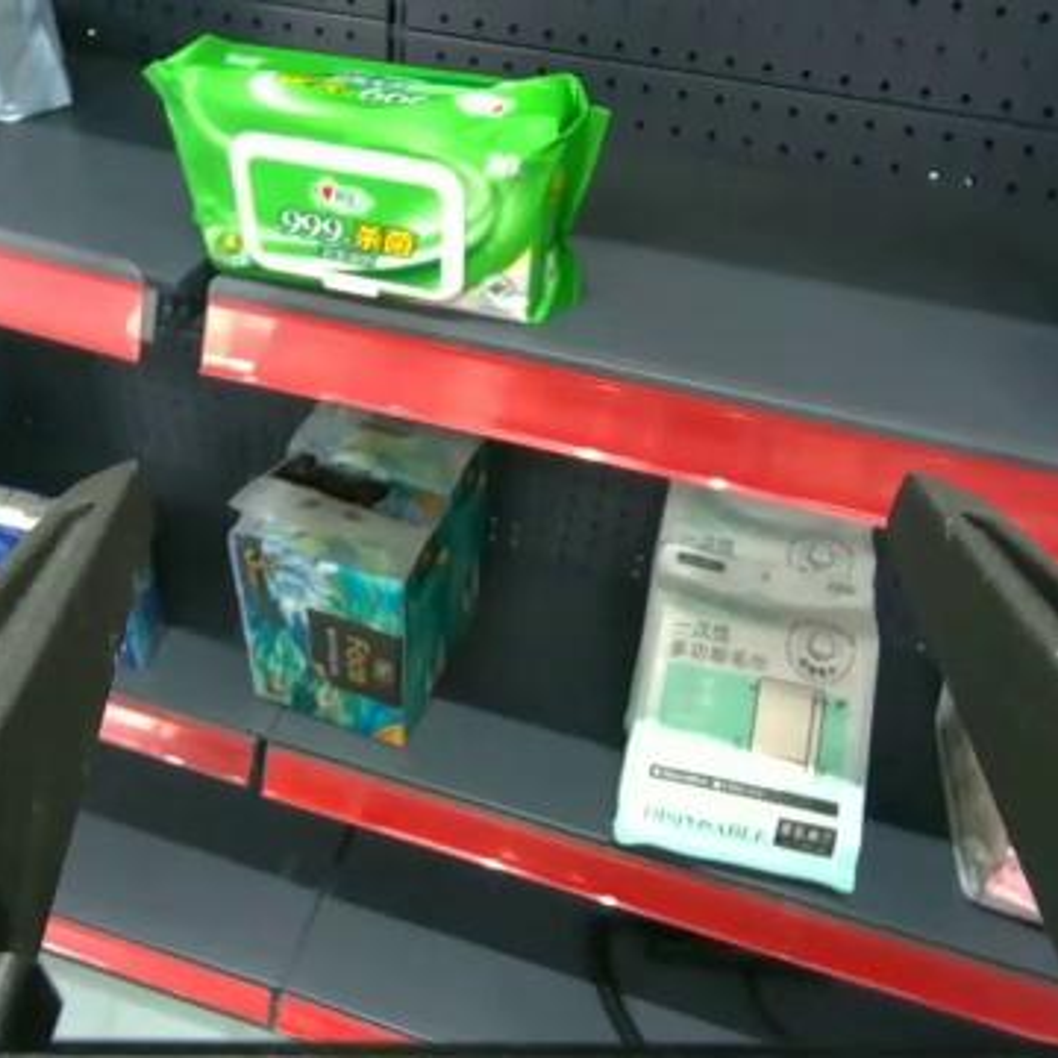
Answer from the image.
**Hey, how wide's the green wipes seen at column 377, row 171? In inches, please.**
4.2 in

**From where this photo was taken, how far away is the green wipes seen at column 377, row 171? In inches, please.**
16.7 in

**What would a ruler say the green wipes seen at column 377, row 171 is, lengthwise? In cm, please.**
18.9 cm

